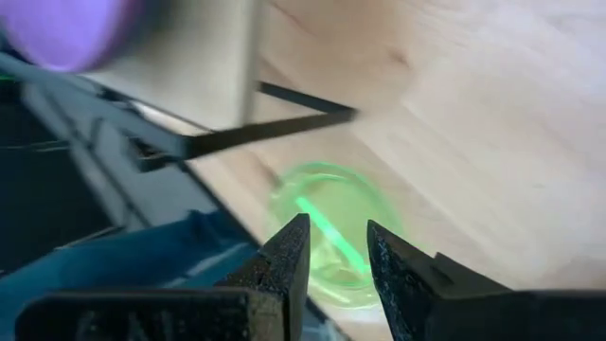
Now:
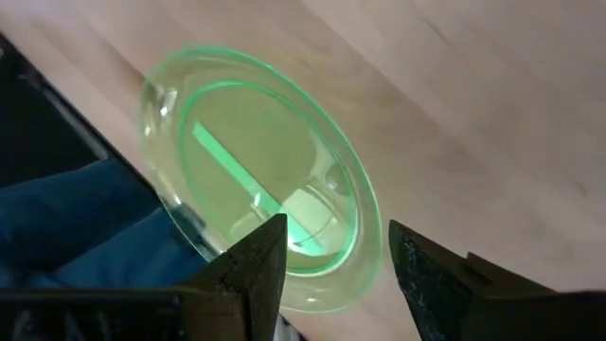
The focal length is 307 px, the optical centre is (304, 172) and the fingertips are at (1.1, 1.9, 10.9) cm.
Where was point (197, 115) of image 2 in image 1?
[304, 192]
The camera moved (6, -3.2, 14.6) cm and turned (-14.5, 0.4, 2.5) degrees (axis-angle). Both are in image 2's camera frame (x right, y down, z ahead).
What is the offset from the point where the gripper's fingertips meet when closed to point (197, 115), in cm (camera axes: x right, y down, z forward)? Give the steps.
In image 1: (304, 192)
Lens distortion: small
Corrected for the turn = (304, 192) rotated by (14.5, -0.4, -2.5) degrees = (301, 114)
Parallax in x = 301 - 197 = 104 px
Pixels from centre = 301 - 304 = -3 px
Depth = (focal length * move right - pixels from centre * move ahead) / parallax = (307 * 6 - (-3) * 14.6) / 104 = (1842 - (-43.8)) / 104 = 1885.8 / 104 = 18.1 cm
Right of the camera = (x - centre x) * depth / focal length = (197 - 304) * 18.1 / 307 = -6.3 cm
Down from the camera = (y - centre y) * depth / focal length = (115 - 172) * 18.1 / 307 = -3.4 cm
From the fingertips = (right, down, depth) - fingertips = (-6.3, -3.4, 18.1) - (1.1, 1.9, 10.9) = (-7.4, -5.3, 7.2) cm
Between the fingers? no
